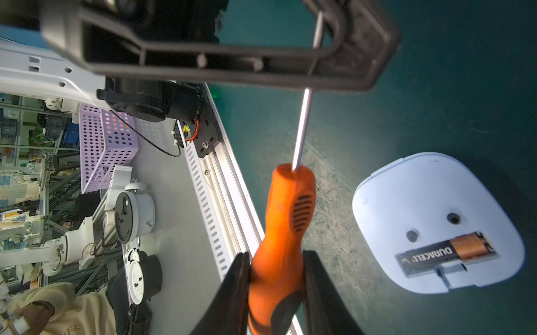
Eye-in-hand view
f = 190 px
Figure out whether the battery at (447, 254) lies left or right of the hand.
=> That's right.
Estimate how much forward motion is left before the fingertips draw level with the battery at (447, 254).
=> Around 3.2 cm to go.
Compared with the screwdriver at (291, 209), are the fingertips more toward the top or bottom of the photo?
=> The fingertips are closer to the bottom edge than the screwdriver at (291, 209).
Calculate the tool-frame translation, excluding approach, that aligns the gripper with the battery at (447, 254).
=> Go 12.4 cm to the right and 3.2 cm down.
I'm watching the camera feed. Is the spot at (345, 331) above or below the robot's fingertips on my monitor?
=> In the photo, the spot at (345, 331) is below the robot's fingertips.
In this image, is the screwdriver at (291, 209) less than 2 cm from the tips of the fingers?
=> no
